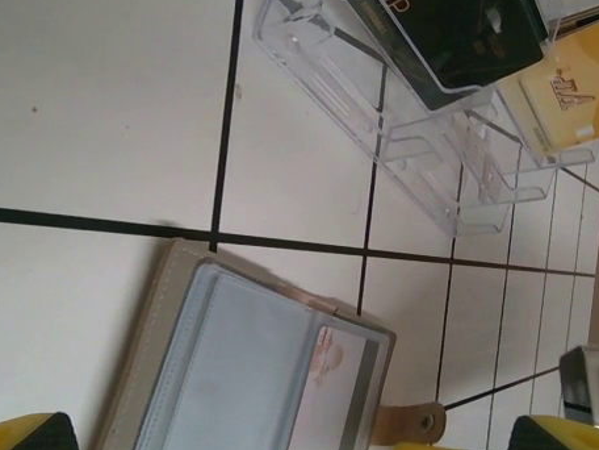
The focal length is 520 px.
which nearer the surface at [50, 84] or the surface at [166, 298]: the surface at [50, 84]
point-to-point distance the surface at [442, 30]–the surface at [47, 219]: 0.168 m
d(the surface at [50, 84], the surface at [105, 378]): 0.091 m
